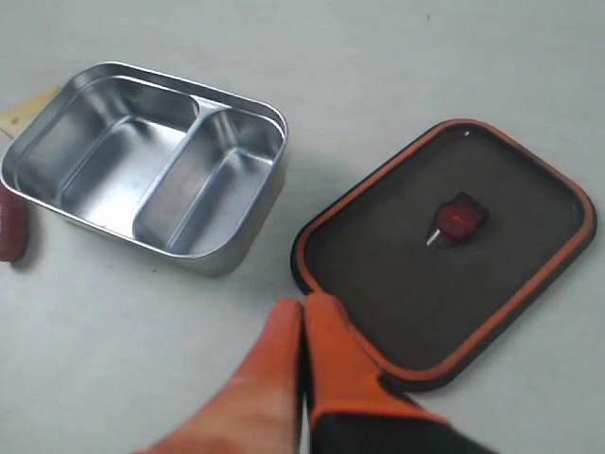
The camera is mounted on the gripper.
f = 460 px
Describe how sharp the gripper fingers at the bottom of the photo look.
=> They look blurry and out of focus.
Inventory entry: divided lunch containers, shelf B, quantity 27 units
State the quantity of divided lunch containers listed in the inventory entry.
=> 27 units
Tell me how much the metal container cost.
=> Can't tell from a photo.
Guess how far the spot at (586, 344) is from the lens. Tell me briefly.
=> Along the camera's viewing axis, the spot at (586, 344) is 32.0 centimetres out.
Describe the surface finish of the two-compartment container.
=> Smooth, shiny metal
